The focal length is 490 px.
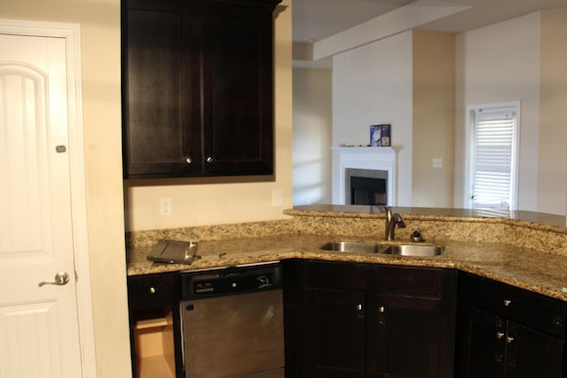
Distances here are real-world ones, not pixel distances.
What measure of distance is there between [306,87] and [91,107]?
23.0 ft

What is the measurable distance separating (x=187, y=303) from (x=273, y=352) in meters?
0.63

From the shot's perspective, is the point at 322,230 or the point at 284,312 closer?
the point at 284,312

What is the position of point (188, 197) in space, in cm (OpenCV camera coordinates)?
(-64, 6, 332)

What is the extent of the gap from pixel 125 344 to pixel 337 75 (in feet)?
18.9

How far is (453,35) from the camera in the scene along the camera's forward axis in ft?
20.4

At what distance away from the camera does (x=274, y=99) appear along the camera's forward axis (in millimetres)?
3479

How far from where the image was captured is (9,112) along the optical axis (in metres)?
2.37

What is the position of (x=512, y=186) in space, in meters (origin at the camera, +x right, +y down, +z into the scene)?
(2.67, -0.03, 5.65)

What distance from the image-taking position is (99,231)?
2549mm

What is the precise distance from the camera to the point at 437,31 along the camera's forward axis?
6.08 metres

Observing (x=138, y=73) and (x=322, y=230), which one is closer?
(x=138, y=73)

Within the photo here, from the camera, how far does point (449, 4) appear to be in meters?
5.26

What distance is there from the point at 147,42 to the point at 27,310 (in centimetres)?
159

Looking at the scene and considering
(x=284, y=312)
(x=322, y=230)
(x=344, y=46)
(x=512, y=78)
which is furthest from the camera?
(x=344, y=46)

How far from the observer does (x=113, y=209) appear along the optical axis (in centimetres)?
257

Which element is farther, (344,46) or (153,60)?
(344,46)

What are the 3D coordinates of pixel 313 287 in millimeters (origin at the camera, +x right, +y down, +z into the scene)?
(184, 599, 2961)

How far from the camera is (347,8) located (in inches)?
228

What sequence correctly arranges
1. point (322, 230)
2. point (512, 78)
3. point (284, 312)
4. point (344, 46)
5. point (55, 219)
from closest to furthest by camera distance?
point (55, 219) < point (284, 312) < point (322, 230) < point (512, 78) < point (344, 46)

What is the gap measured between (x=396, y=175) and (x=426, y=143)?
57cm

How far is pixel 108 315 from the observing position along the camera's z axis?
2.59 meters

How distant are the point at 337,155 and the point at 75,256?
5.76m
